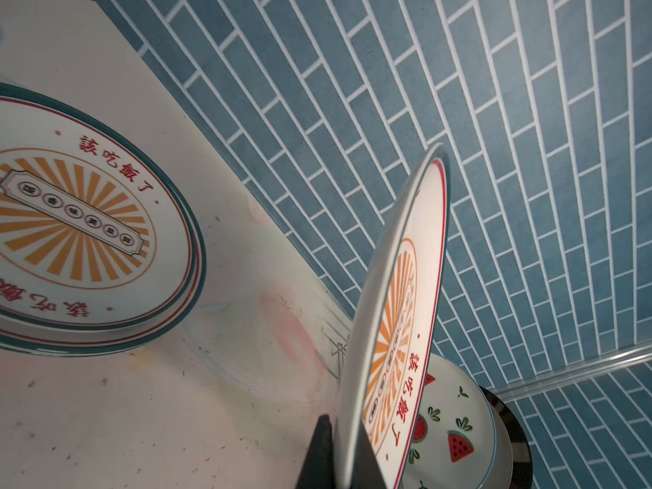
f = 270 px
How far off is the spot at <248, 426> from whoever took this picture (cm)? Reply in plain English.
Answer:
Roughly 28.2 cm from the viewpoint.
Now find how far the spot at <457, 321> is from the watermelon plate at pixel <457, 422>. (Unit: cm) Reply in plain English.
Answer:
Just about 35.2 cm.
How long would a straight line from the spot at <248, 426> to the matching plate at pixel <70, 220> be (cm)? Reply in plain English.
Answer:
23.6 cm or so.
